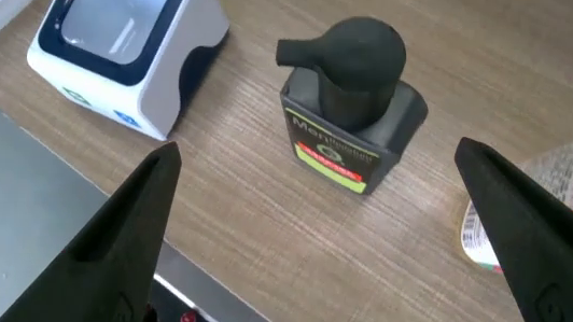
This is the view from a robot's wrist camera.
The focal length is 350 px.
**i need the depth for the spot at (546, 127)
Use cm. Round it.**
About 25 cm

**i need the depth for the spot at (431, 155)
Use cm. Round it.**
About 25 cm

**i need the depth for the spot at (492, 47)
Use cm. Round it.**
About 27 cm

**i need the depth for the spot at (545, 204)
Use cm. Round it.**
About 8 cm

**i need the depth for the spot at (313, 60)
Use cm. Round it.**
About 12 cm

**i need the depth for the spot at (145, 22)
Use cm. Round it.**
About 23 cm

